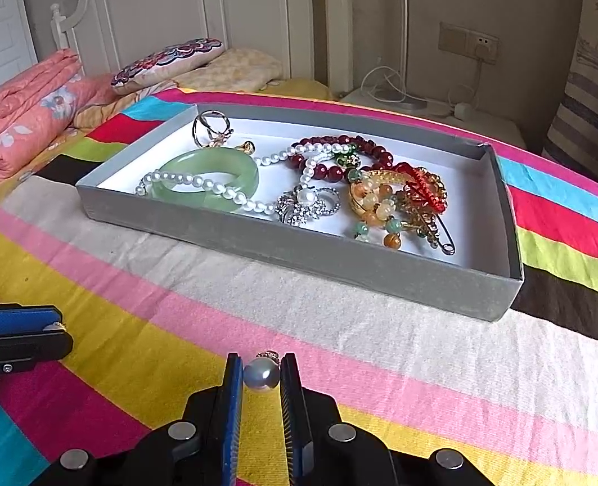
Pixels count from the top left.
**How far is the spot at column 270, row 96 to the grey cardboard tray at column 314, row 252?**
33.4 cm.

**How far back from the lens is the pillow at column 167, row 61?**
83.6 cm.

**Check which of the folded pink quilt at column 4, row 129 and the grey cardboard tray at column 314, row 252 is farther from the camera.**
The folded pink quilt.

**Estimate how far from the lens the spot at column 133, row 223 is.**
21.5 cm.

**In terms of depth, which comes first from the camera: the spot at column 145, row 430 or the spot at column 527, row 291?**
The spot at column 145, row 430.

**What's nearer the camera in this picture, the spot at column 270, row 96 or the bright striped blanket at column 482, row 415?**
The bright striped blanket at column 482, row 415.

